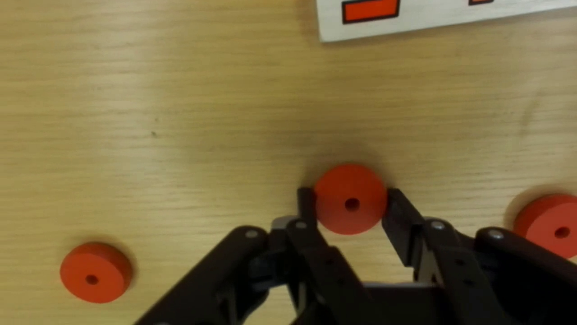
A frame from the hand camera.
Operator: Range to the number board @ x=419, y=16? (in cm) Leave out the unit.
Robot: 12.8
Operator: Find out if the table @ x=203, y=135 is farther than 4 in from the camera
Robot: yes
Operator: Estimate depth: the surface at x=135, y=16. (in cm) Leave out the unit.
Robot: 14.0
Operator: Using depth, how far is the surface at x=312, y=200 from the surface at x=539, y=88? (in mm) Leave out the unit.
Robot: 114
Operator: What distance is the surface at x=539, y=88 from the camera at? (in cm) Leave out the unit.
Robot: 14.9
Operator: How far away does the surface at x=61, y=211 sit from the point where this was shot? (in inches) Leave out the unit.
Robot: 7.0
